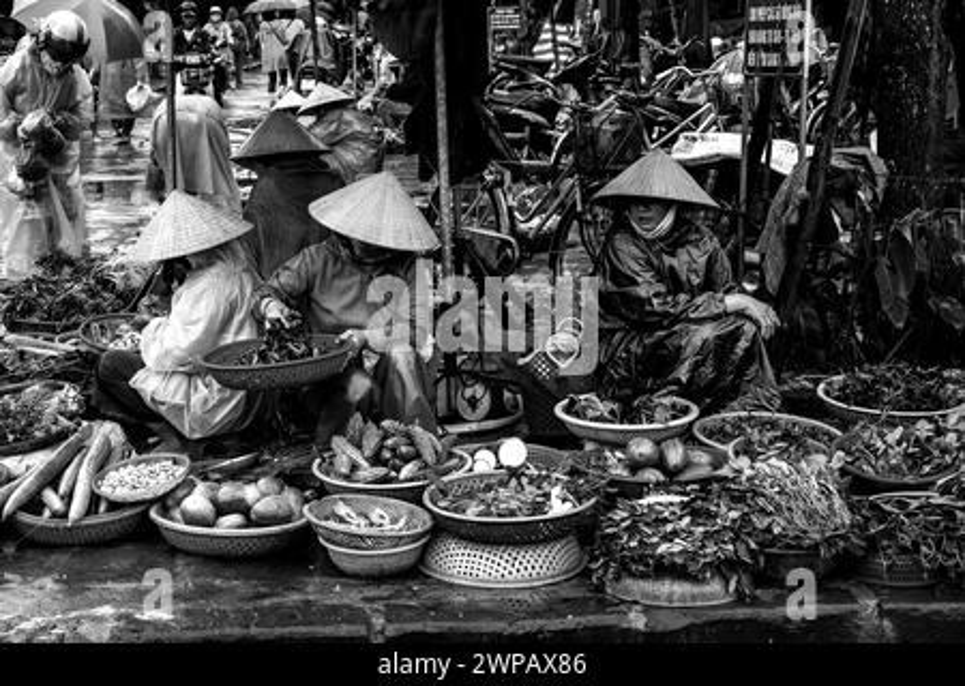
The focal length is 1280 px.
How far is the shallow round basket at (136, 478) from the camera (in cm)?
467.0
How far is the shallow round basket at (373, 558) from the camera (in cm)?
430.1
